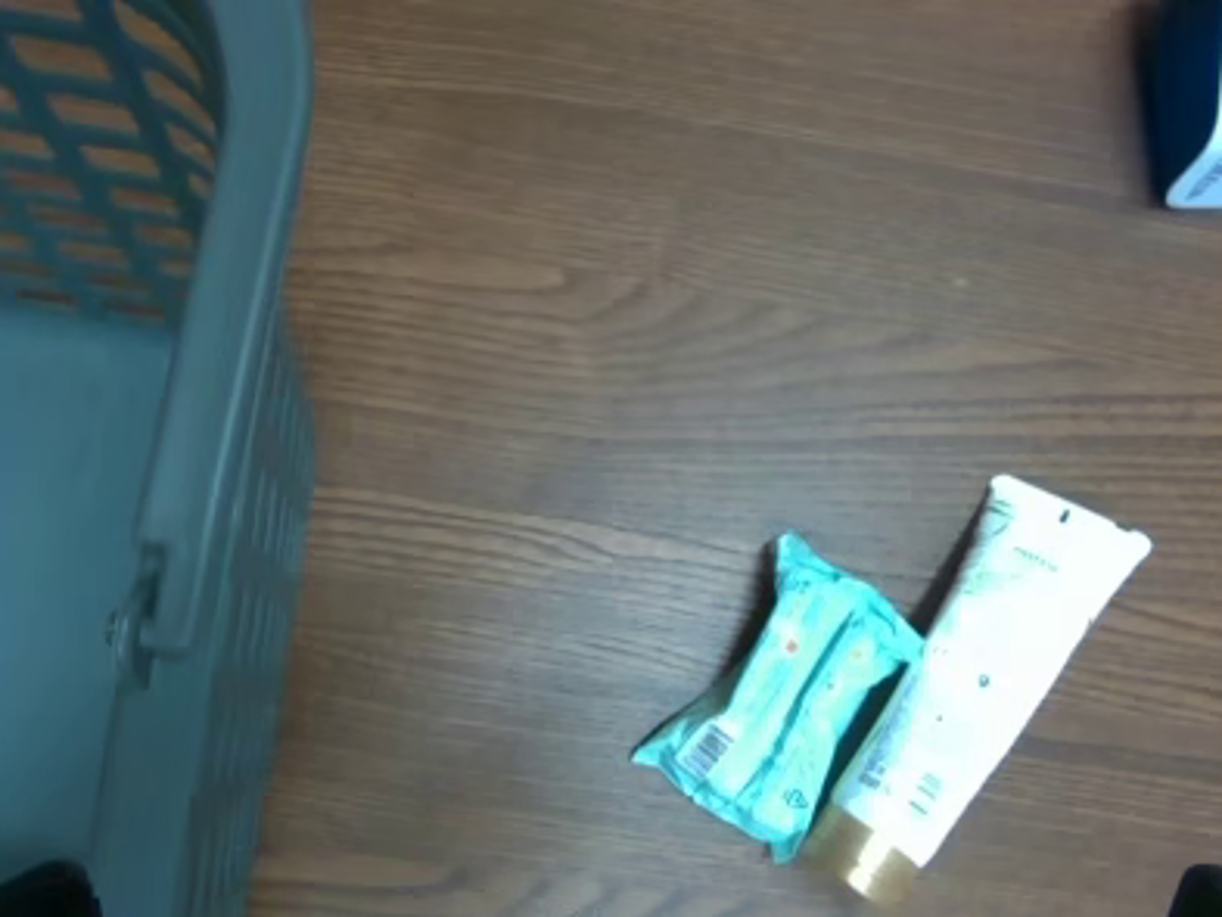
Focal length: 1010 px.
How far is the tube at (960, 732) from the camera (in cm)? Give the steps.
True size ≈ 20.2 cm
Edge pixels: (876, 898), (1074, 507)
Size in pixels = √((1074 − 876)² + (898 − 507)²) = 438 px
Distance from the camera = focal length × true size / size in pixels = 1010 × 20.2 / 438 = 46.6 cm
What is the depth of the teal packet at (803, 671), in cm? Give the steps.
True size ≈ 12.3 cm
Edge pixels: (709, 812), (864, 582)
Size in pixels = √((864 − 709)² + (812 − 582)²) = 277 px
Distance from the camera = focal length × true size / size in pixels = 1010 × 12.3 / 277 = 44.8 cm
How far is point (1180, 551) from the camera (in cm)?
50.4
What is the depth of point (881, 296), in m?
0.51
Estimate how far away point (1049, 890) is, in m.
0.48
